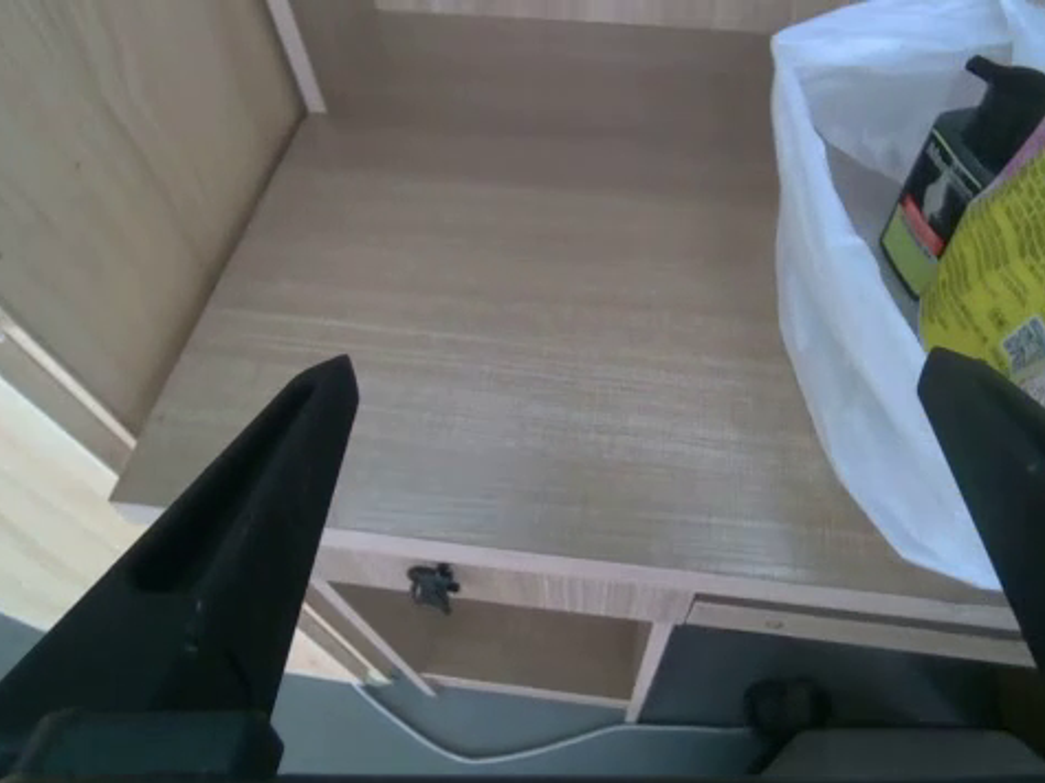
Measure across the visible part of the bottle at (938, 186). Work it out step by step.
Actual size ~ 13.0 cm
Edges: (888, 261), (1021, 66)
Apparent size = sqrt((1021 - 888)**2 + (261 - 66)**2) = 236 px
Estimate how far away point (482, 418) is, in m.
0.40
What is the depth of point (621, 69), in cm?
57.5
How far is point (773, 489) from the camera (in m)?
0.38
